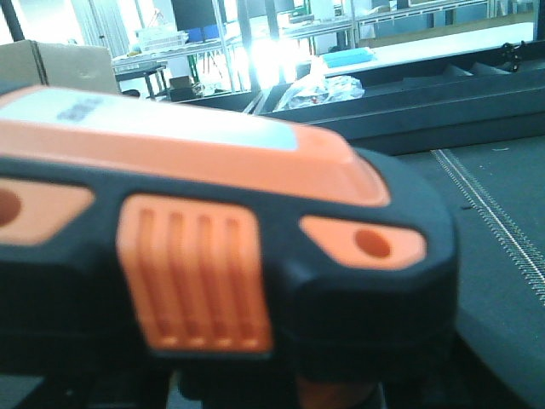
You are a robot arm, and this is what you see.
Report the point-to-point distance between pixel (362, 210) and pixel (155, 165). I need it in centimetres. Roughly 3.4 centimeters in a straight line.
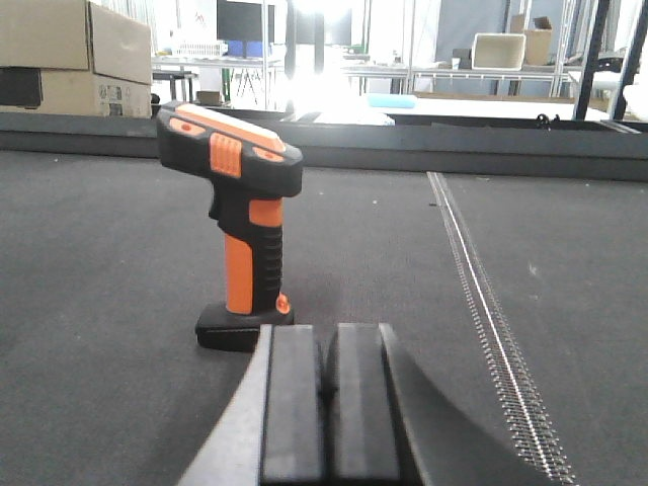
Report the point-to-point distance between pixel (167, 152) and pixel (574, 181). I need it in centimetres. Roughly 79.1 centimeters in a straight line.
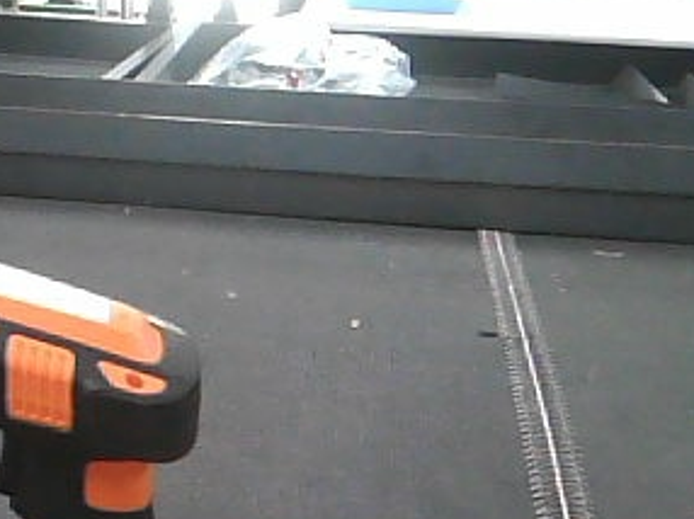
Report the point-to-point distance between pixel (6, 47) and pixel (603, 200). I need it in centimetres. Roughly 124.9 centimeters in a straight line.
